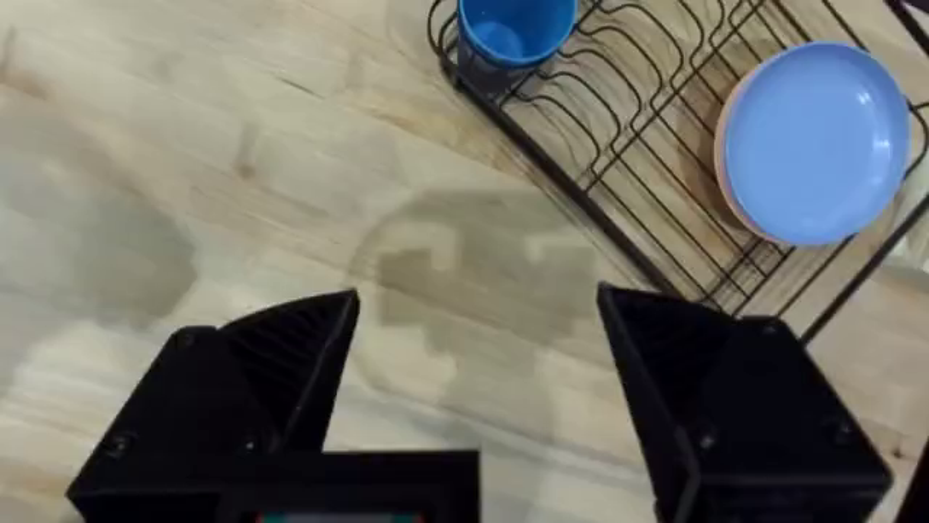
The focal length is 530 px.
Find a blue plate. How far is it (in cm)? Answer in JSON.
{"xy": [817, 125], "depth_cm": 49.0}
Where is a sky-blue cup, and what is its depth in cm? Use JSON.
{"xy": [514, 31], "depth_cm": 43.5}
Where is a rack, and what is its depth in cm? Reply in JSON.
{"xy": [607, 115], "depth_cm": 49.5}
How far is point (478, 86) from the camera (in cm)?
46.8
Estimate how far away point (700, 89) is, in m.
0.505
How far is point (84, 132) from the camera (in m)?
0.434
